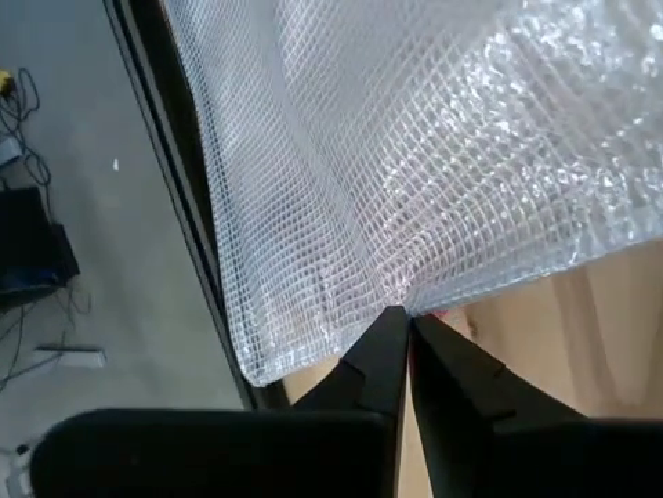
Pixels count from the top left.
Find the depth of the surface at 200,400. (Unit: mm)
It's about 1867 millimeters away.
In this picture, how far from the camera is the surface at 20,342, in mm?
Estimated at 2617 millimeters.
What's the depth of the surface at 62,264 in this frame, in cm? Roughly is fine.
214 centimeters or so.
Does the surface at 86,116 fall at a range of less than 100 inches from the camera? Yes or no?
yes
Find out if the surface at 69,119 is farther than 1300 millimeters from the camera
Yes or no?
yes
